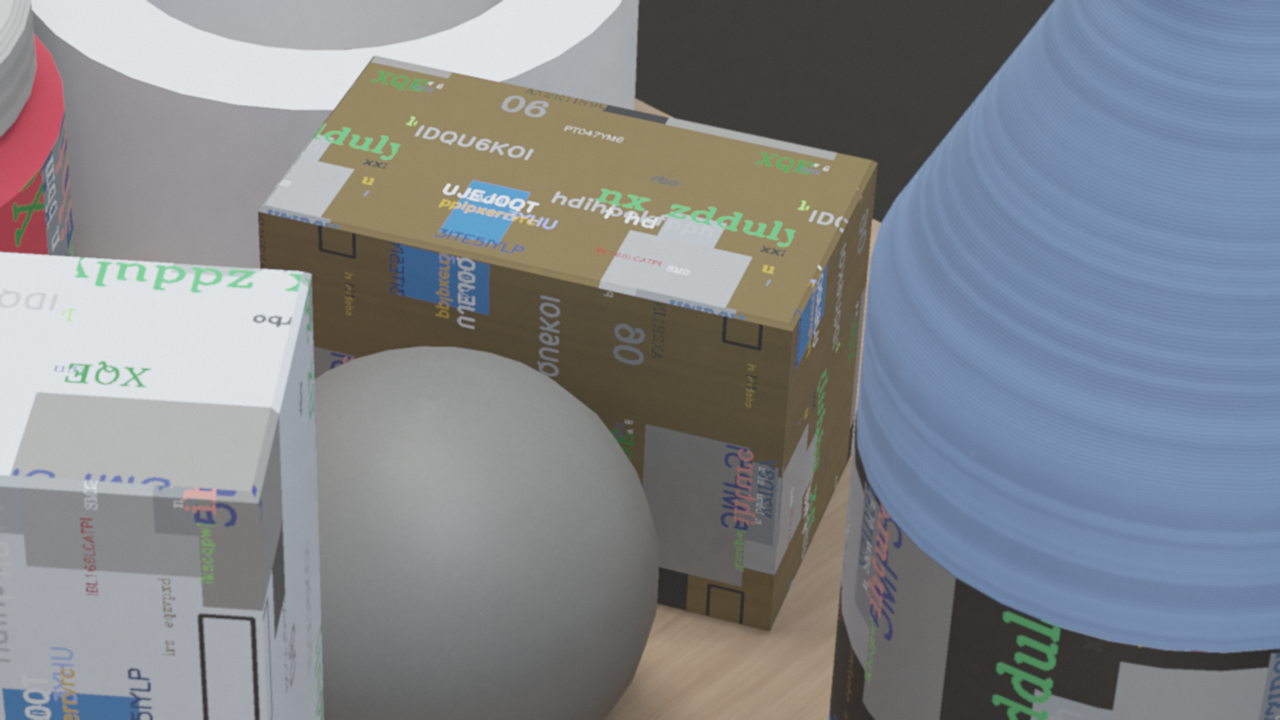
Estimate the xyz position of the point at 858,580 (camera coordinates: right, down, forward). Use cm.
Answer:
(2.5, 2.5, 40.1)

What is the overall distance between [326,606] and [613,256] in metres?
0.080

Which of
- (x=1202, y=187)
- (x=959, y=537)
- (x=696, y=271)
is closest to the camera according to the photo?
(x=1202, y=187)

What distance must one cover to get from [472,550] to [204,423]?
0.136 meters

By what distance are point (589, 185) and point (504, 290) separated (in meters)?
0.025

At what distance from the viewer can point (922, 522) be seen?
0.381 metres

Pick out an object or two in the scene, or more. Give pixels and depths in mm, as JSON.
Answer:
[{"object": "ball", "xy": [475, 543], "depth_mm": 492}]

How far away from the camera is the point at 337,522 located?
494 mm

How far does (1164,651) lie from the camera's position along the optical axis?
1.221ft

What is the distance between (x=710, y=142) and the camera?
567 mm

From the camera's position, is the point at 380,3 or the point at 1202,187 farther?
the point at 380,3

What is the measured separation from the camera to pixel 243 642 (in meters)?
0.362

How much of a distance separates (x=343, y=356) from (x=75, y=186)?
0.091 metres

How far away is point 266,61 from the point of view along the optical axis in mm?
606

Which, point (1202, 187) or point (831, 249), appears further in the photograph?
point (831, 249)

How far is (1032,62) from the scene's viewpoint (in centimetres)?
36.8

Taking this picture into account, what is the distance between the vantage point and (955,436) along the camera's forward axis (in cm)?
37.1

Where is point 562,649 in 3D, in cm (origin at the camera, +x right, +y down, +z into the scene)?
(-1.1, 4.1, 49.9)
